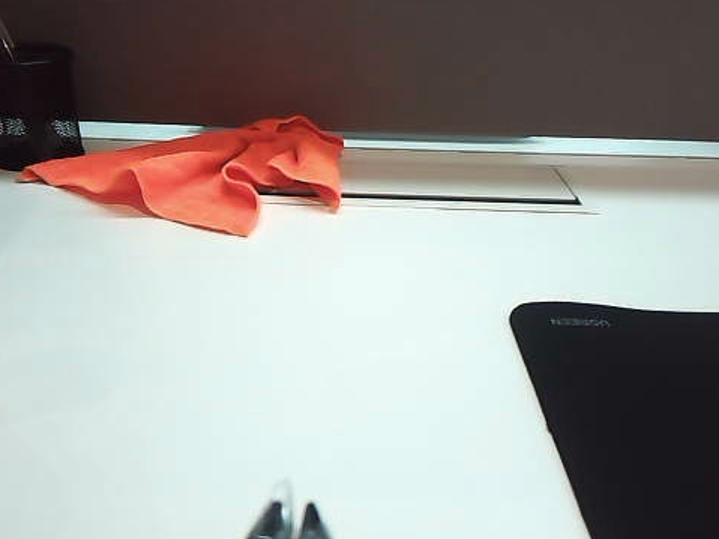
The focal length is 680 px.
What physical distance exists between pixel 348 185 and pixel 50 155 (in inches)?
11.00

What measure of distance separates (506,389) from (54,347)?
0.842 feet

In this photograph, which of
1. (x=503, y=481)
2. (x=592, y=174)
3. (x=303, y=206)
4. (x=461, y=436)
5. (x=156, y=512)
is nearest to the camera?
(x=156, y=512)

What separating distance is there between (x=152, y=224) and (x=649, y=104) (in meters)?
0.499

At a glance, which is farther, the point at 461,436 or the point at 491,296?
the point at 491,296

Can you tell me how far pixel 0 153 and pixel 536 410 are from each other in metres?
0.529

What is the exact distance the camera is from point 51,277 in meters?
0.463

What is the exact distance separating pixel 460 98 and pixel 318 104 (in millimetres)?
144

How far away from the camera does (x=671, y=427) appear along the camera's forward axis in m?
0.344

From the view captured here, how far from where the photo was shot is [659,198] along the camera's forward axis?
24.40 inches

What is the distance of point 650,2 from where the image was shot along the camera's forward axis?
2.103 feet

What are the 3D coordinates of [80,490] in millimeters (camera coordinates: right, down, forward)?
(-122, 97, 302)

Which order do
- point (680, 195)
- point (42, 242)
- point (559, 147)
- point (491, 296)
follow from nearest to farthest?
point (491, 296), point (42, 242), point (680, 195), point (559, 147)

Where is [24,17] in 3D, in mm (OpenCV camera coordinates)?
(-321, -242, 652)

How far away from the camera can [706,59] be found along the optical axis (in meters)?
0.667

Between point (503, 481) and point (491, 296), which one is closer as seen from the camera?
point (503, 481)

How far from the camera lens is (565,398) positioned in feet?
1.188

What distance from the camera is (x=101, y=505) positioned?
29.5 centimetres

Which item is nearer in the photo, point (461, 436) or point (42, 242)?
point (461, 436)

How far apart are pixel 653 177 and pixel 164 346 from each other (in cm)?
50.1

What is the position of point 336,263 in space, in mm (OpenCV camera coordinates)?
(-16, -4, 494)

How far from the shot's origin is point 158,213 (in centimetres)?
55.1

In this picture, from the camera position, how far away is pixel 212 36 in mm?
660
